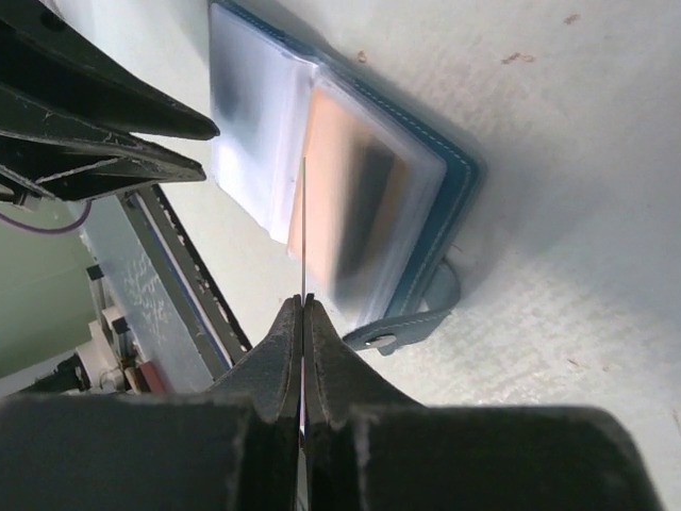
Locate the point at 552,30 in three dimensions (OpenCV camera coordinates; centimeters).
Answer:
(5.0, -5.3, 11.2)

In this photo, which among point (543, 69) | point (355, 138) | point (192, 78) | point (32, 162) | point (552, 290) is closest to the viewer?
point (543, 69)

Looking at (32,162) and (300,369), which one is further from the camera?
(32,162)

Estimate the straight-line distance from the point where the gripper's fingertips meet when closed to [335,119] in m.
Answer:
0.068

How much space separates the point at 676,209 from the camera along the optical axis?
0.347 ft

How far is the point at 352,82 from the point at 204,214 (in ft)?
0.664

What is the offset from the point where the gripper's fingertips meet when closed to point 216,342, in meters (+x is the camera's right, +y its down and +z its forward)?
(-0.102, 0.063, 0.266)

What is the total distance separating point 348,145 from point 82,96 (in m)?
0.131

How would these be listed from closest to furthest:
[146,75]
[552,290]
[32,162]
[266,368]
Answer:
[266,368] < [552,290] < [32,162] < [146,75]

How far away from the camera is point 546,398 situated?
151 mm

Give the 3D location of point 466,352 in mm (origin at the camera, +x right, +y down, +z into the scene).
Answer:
(46, 36, 173)

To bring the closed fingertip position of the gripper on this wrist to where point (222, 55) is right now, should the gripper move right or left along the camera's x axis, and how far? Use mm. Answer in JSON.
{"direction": "left", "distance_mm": 40}

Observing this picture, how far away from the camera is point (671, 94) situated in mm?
99

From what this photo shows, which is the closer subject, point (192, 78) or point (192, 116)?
point (192, 116)

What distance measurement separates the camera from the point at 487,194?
141mm

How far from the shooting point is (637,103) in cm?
10.4

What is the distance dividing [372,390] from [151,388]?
749 millimetres

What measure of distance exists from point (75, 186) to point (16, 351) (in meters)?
2.039

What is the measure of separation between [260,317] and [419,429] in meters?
0.294

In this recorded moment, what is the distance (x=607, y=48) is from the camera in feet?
0.343

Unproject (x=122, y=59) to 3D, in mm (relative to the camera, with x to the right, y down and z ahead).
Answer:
(-174, -157, 353)

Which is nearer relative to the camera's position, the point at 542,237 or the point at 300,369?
the point at 300,369

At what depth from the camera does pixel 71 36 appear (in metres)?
0.185

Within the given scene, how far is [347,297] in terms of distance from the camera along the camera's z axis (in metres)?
0.198

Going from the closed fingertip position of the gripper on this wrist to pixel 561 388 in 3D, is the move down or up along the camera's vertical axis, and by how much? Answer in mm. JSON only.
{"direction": "down", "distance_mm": 24}

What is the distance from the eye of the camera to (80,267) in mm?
1654

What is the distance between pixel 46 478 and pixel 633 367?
0.453ft
